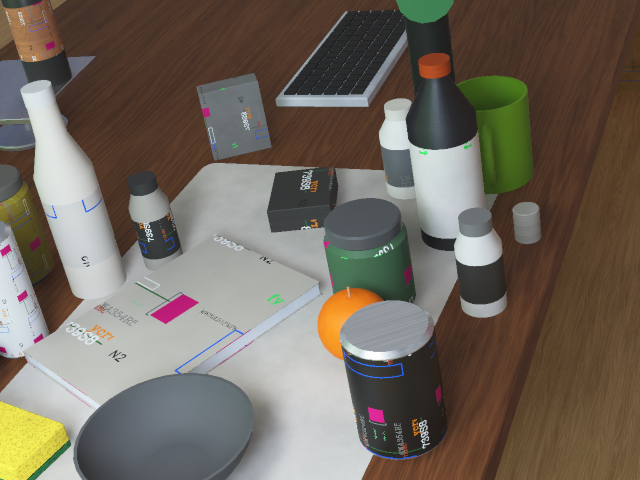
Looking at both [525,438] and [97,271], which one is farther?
[525,438]

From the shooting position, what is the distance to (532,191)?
3.994ft

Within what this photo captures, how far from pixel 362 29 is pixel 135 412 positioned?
852 millimetres

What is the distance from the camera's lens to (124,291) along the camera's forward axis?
3.784 ft

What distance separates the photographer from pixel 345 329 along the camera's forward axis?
0.87 metres

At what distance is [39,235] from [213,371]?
0.29m

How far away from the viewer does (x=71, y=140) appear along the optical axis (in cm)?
111.3

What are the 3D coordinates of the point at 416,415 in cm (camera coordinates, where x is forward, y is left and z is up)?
(87.3, -7.5, -13.6)

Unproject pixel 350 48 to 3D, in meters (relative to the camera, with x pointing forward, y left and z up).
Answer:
(1.596, -0.043, 0.272)

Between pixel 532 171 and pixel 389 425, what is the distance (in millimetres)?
464

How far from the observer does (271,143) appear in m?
1.42

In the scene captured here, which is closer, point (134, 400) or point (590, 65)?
point (134, 400)

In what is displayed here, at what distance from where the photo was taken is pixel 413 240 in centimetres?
117.3

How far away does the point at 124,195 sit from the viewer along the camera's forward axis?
4.483ft

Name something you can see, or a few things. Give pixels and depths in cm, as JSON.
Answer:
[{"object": "box", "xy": [234, 116], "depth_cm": 137.9}, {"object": "can", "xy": [394, 379], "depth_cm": 85.1}]

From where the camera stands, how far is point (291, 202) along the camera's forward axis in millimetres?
1226

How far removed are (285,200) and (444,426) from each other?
1.326 feet

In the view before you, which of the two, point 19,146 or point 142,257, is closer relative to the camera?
point 142,257
